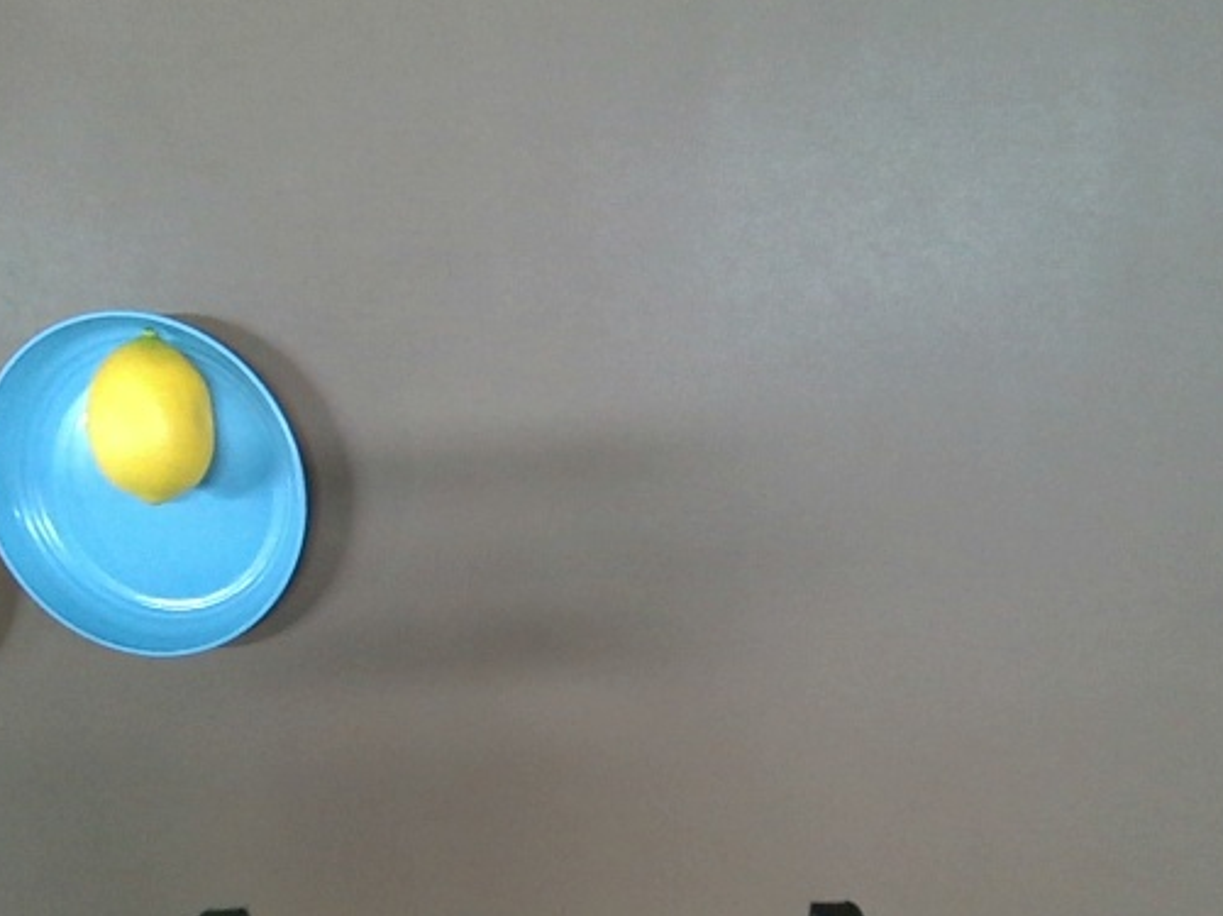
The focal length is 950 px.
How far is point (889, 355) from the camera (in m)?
0.495
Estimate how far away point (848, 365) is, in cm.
49.9
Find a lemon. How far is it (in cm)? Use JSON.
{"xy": [147, 399], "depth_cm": 48.6}
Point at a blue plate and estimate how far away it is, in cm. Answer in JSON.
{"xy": [147, 580], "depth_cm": 56.9}
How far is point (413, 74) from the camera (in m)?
0.488
